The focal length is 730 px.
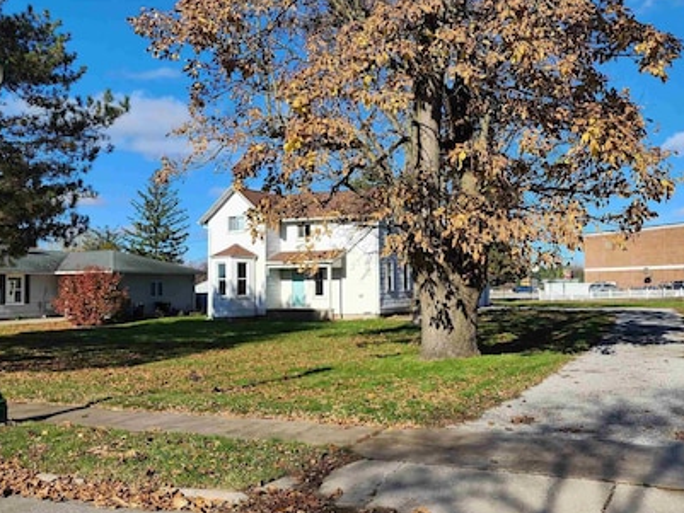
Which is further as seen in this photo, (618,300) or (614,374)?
(618,300)

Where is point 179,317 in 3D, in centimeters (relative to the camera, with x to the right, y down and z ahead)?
(-942, 361, 4293)

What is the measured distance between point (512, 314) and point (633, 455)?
2845 cm

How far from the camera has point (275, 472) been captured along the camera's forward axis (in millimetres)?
6787

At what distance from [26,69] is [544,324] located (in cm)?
1982

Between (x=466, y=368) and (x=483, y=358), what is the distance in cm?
154

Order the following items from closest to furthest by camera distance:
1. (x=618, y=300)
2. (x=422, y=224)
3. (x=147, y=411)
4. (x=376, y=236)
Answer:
(x=147, y=411) → (x=422, y=224) → (x=376, y=236) → (x=618, y=300)

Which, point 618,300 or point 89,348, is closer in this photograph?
point 89,348

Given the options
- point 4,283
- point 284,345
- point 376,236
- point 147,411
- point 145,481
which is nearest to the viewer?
point 145,481

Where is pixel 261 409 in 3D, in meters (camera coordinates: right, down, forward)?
(-1.10, 2.12, 10.00)

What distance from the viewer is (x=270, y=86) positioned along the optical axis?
15.0m

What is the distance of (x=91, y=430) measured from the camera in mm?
8774

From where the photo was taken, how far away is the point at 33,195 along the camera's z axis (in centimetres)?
1707

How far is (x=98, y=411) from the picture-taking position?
10331 mm

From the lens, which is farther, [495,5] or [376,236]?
[376,236]

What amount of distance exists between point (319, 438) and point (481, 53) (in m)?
6.99

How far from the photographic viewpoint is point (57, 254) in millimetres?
47249

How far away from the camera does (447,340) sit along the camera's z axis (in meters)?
15.2

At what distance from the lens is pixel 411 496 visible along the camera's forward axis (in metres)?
6.02

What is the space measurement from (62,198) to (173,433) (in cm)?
1139

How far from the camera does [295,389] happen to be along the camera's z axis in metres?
12.0

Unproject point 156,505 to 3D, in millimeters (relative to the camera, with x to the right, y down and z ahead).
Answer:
(-1562, 2101, 6154)

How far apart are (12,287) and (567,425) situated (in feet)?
127
